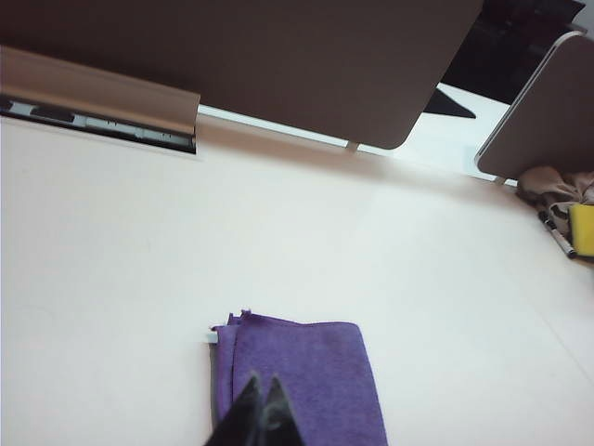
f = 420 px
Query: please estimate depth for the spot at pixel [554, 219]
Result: 897 mm
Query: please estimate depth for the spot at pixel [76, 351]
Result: 348 mm
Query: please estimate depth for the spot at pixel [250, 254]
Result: 515 mm
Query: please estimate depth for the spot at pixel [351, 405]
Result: 377 mm
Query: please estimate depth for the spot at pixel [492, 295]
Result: 634 mm
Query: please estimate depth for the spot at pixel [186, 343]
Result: 390 mm
